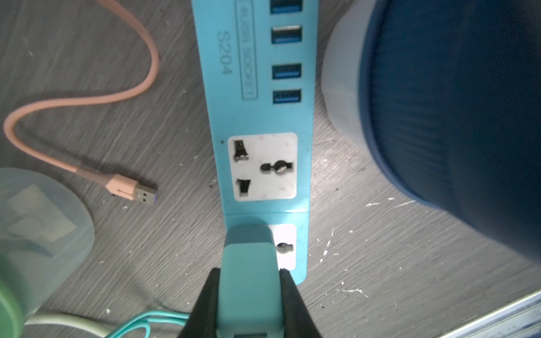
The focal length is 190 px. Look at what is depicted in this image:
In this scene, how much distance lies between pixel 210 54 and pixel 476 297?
28.5 centimetres

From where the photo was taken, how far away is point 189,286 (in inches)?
6.66

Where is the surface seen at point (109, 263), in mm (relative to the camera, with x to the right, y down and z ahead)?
(-127, 73, 159)

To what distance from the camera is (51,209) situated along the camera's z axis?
0.117 m

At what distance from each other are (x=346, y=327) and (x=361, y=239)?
0.106m

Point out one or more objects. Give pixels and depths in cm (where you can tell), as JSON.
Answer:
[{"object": "teal charger adapter", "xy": [248, 257], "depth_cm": 8.2}, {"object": "blue power strip", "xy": [260, 102], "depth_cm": 7.8}, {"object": "pink cable", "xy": [88, 99]}]

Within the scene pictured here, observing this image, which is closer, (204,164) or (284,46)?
(284,46)

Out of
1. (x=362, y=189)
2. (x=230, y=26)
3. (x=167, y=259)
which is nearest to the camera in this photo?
(x=230, y=26)

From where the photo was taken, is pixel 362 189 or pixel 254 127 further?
pixel 362 189

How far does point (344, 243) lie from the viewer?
0.497 ft

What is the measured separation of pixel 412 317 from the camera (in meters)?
0.186

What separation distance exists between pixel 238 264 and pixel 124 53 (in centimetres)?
11.9

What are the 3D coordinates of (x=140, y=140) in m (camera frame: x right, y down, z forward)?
(-0.076, -0.018, 0.121)

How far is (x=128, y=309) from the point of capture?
180 mm

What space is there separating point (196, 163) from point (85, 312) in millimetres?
192

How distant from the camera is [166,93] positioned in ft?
0.362

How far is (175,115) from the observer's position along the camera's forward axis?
0.377 feet

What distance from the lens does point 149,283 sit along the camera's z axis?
0.167 meters
